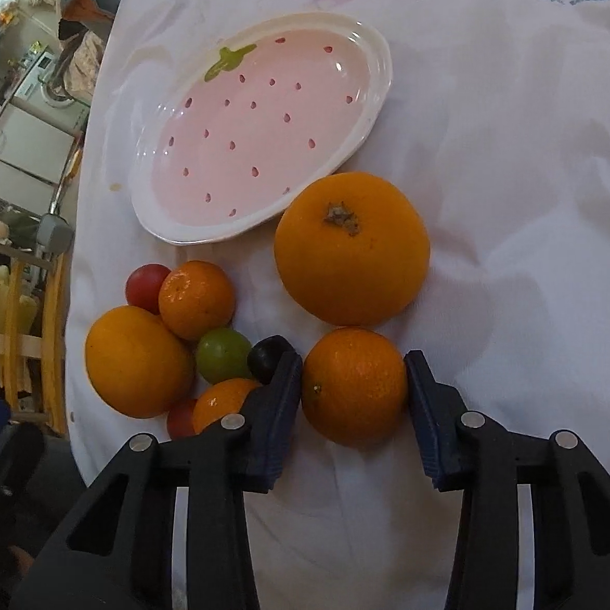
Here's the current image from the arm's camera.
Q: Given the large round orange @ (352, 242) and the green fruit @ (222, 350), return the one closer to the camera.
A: The large round orange
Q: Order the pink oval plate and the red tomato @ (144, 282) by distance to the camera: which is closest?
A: The red tomato
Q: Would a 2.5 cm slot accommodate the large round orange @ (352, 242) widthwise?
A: No
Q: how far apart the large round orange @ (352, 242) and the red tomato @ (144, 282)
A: 13.6 cm
